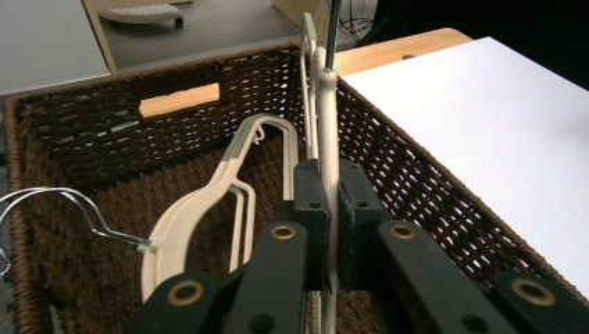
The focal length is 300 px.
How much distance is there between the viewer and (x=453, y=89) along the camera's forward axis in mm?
542

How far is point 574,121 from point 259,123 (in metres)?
0.562

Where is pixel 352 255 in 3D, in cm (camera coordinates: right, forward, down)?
(1.5, 8.0, 2.3)

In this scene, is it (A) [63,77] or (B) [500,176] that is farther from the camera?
(A) [63,77]

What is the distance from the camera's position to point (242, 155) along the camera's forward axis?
299 mm

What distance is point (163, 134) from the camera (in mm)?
312

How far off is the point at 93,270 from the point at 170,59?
146.8 cm

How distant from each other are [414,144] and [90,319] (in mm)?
267

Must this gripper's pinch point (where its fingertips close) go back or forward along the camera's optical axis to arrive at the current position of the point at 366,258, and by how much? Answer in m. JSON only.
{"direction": "back", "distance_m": 0.034}

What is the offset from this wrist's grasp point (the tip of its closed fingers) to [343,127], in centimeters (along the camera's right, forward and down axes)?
(4.0, 19.4, -4.8)

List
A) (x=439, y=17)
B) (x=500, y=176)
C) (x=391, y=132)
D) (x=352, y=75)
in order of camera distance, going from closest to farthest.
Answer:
(x=391, y=132) → (x=500, y=176) → (x=352, y=75) → (x=439, y=17)

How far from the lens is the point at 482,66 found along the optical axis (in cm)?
61.9

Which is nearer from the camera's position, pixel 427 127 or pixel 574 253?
pixel 574 253

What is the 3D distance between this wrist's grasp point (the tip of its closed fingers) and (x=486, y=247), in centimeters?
17.0

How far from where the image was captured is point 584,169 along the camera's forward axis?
445mm

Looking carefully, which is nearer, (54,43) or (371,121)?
(371,121)

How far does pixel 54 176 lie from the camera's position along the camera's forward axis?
9.61 inches

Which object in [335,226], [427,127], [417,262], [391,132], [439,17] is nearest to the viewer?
[417,262]

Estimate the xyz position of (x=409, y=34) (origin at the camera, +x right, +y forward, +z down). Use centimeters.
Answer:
(58.2, 152.8, -67.7)

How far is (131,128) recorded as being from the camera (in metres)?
0.288

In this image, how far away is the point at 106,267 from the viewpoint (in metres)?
0.262

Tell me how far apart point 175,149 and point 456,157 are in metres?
0.371

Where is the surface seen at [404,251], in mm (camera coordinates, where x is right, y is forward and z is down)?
(24, 65, 18)

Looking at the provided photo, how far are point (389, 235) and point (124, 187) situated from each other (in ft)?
1.040

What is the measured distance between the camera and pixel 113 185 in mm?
314

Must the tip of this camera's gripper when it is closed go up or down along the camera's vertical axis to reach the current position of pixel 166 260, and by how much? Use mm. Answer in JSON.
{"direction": "down", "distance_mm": 56}

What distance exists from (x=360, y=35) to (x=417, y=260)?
2.010 meters
